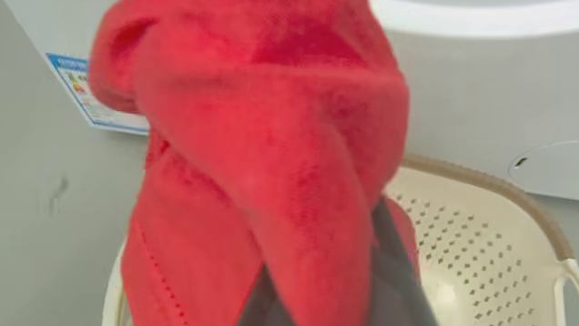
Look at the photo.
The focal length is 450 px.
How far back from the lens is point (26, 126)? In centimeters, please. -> 56.2
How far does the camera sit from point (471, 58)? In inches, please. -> 12.4
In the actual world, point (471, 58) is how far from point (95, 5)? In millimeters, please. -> 281
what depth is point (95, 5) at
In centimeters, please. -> 35.1
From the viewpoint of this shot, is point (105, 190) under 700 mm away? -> yes
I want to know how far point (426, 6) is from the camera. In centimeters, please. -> 30.1
